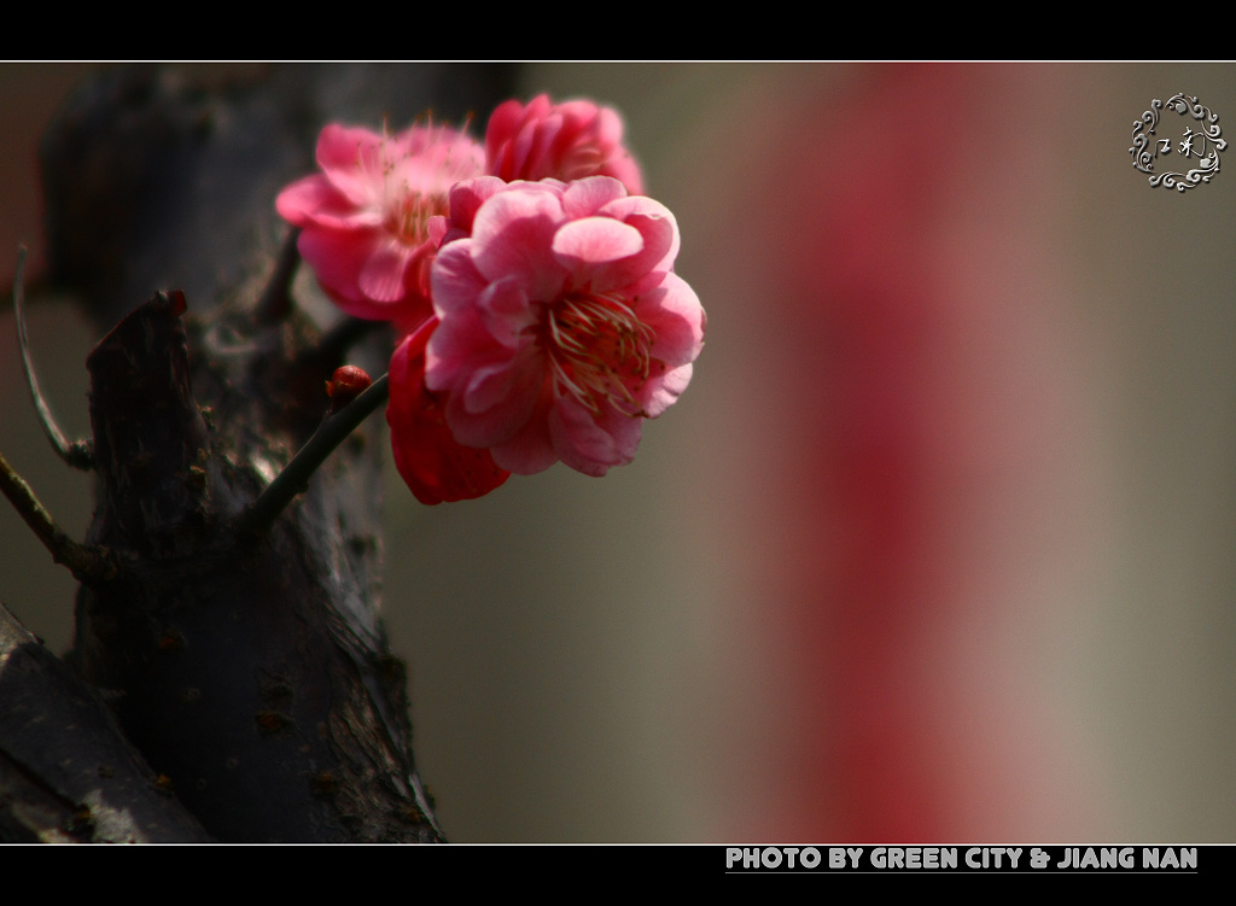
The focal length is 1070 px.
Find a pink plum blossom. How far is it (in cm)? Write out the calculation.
Position in the image: (559, 320)
Edge pixels: (552, 463), (559, 182)
Size in pixels = sqrt((559 - 552)^2 + (463 - 182)^2) = 281 px
True size: about 2.4 cm
Distance = focal length * true size / size in pixels = 1070 * 2.4 / 281 = 9.1 cm
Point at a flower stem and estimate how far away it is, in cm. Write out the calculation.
Position in the image: (312, 457)
Edge pixels: (245, 527), (386, 374)
Size in pixels = sqrt((386 - 245)^2 + (527 - 374)^2) = 208 px
True size: about 2.0 cm
Distance = focal length * true size / size in pixels = 1070 * 2.0 / 208 = 10.3 cm
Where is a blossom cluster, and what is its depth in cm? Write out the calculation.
Position in the image: (506, 288)
Edge pixels: (339, 124), (635, 448)
Size in pixels = sqrt((635 - 339)^2 + (448 - 124)^2) = 439 px
True size: about 3.8 cm
Distance = focal length * true size / size in pixels = 1070 * 3.8 / 439 = 9.3 cm
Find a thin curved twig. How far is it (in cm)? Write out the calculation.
Position in the image: (42, 410)
Edge pixels: (17, 247), (74, 467)
Size in pixels = sqrt((74 - 17)^2 + (467 - 247)^2) = 227 px
True size: about 2.3 cm
Distance = focal length * true size / size in pixels = 1070 * 2.3 / 227 = 10.8 cm
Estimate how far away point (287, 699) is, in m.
0.109
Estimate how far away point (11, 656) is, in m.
0.097
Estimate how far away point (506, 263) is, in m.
0.089
